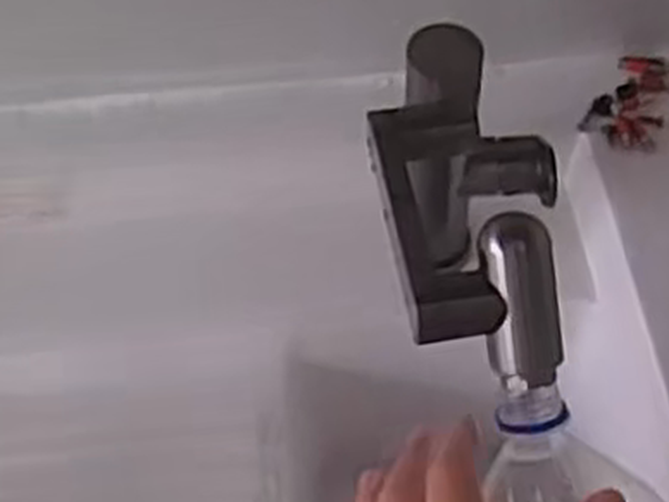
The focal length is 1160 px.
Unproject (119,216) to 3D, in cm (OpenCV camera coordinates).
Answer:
(-12.9, -2.1, 70.3)

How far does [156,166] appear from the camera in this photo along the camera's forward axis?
2.320 ft

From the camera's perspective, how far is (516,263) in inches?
18.37

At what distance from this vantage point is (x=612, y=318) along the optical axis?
66.1 centimetres

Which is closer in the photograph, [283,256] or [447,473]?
[447,473]

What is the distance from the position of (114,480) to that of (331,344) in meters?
0.15

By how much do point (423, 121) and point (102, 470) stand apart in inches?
10.68

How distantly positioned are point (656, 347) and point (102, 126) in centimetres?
35.1

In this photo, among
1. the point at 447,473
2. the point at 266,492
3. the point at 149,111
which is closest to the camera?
the point at 447,473

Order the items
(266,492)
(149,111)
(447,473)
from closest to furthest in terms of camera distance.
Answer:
(447,473) < (266,492) < (149,111)

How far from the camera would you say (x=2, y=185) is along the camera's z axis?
0.70 metres

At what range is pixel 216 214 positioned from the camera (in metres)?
0.71

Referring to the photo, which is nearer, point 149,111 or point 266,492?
point 266,492

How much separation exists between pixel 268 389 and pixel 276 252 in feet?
0.28

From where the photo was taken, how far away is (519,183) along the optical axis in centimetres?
62.7

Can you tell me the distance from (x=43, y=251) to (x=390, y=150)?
26.6 centimetres

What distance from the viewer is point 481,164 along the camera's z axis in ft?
2.08

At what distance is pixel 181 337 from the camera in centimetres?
68.7

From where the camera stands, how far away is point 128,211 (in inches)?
27.72

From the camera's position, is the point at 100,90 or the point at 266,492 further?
the point at 100,90

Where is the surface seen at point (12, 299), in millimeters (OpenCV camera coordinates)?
(-188, 28, 692)

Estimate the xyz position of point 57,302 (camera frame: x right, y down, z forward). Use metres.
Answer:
(-0.162, 0.030, 0.693)

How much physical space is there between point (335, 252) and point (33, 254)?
0.18 meters
